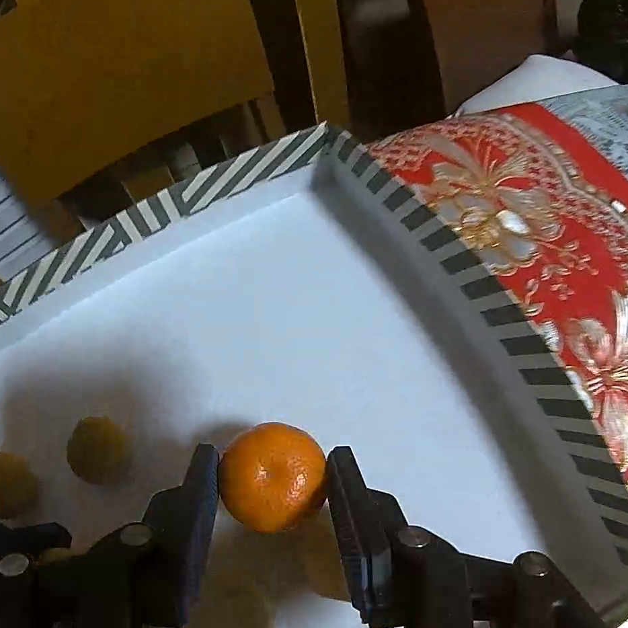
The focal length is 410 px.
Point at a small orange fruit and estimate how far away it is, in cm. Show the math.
Location: (273, 467)
Edges: (271, 422), (271, 532)
Size in pixels = 532 - 422 = 110 px
True size ≈ 3.2 cm
Depth = focal length × true size / size in pixels = 410 × 3.2 / 110 = 11.9 cm
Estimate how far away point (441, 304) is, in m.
0.150
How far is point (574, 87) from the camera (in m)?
0.409
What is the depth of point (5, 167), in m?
0.421
